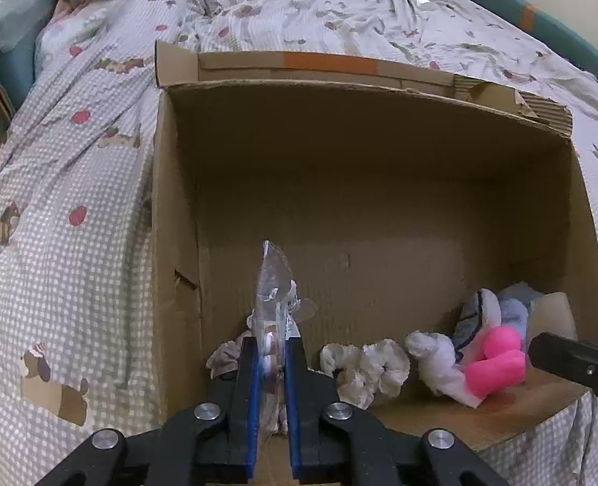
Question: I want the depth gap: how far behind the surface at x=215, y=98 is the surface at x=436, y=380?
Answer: 5.6 cm

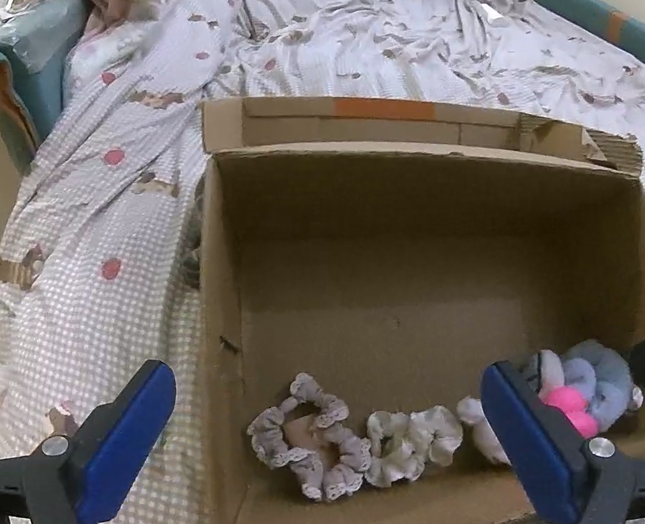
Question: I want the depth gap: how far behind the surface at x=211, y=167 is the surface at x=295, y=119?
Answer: 16.9 cm

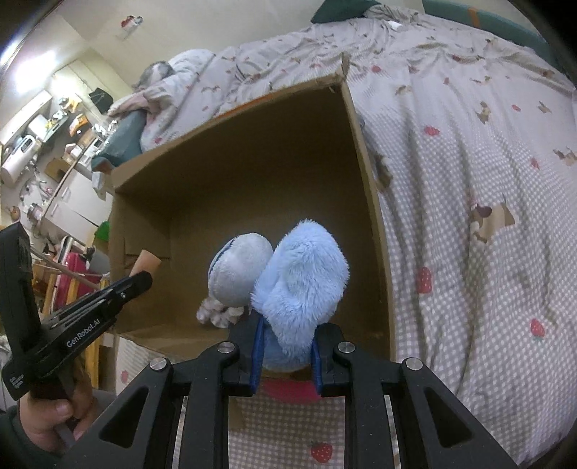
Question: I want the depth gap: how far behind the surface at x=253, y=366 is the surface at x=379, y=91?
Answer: 22.6 cm

